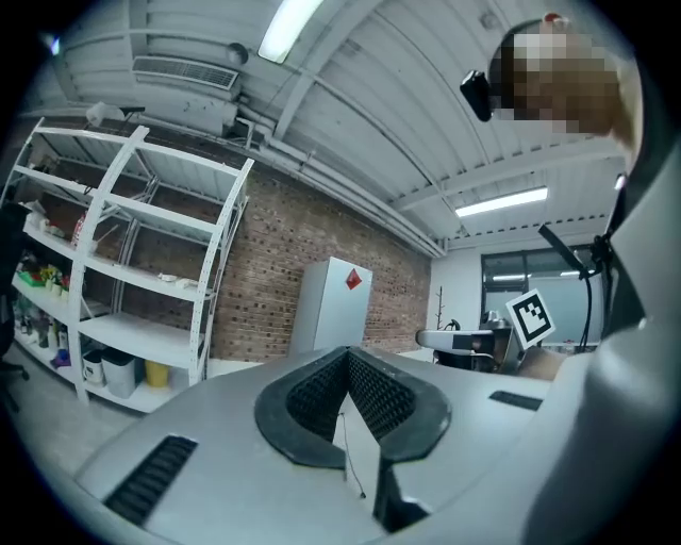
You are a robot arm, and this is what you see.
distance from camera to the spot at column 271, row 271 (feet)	5.4
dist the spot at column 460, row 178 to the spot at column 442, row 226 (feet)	4.8
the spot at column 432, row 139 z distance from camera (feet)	4.3
